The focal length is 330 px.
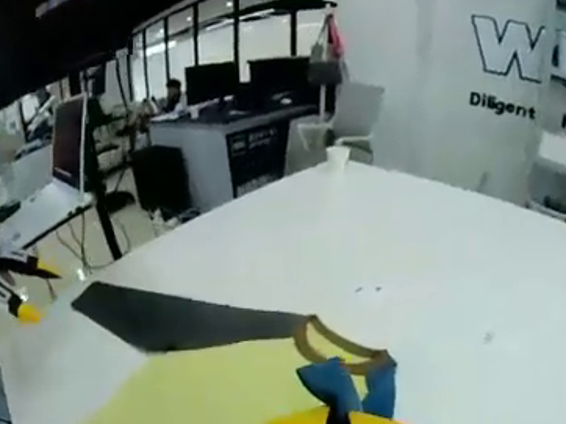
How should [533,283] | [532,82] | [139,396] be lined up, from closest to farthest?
[139,396] < [533,283] < [532,82]

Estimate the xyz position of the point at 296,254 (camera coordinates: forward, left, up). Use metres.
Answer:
(0.646, -0.026, -0.083)

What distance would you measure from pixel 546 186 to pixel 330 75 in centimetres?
184.8

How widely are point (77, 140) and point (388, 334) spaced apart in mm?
759

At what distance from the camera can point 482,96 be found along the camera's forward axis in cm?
207.4

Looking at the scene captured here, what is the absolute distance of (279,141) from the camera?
8.386 ft

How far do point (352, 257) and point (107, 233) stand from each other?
2.419 feet

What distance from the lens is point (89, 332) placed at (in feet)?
1.577

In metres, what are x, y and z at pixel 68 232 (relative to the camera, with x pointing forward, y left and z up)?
(2.630, 2.028, -0.109)

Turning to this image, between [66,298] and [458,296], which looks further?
[66,298]

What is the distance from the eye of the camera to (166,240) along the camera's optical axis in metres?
0.743

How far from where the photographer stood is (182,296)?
0.554 meters

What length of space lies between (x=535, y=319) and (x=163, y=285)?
0.667 metres

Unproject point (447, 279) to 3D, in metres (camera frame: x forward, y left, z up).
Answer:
(0.533, -0.295, -0.117)

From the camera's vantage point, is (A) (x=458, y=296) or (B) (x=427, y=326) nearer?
(B) (x=427, y=326)

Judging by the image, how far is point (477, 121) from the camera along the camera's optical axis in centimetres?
216.6

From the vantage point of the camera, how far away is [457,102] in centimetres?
222.7

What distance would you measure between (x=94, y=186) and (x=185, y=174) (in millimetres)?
1957

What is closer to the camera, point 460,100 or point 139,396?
point 139,396

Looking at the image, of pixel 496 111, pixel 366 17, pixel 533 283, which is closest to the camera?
pixel 533 283

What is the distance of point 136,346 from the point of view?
44.9 centimetres

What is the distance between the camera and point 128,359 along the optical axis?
427 millimetres

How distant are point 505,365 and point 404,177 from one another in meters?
0.751
